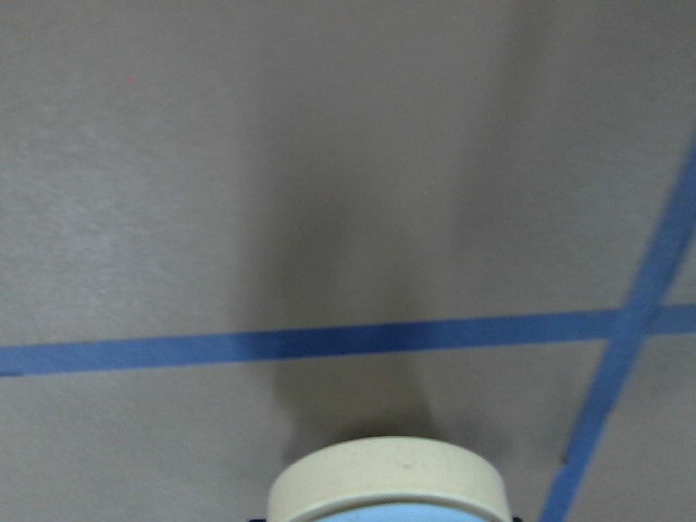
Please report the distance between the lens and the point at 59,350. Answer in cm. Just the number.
12.8
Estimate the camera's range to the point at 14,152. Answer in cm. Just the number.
9.8
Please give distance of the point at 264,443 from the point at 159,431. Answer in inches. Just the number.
1.2
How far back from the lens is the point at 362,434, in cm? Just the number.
15.1
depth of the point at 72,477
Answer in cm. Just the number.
15.7
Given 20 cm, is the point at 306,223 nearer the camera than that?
yes
